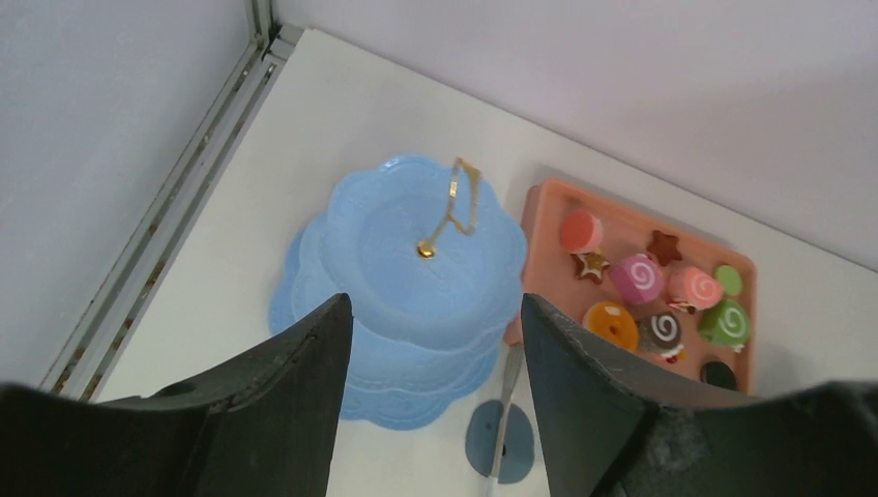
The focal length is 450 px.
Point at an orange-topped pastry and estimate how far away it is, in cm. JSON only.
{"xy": [608, 320], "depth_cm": 53.1}
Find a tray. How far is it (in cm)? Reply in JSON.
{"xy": [556, 197], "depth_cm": 60.6}
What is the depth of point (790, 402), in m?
0.040
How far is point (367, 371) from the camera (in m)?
0.384
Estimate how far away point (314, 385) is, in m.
0.101
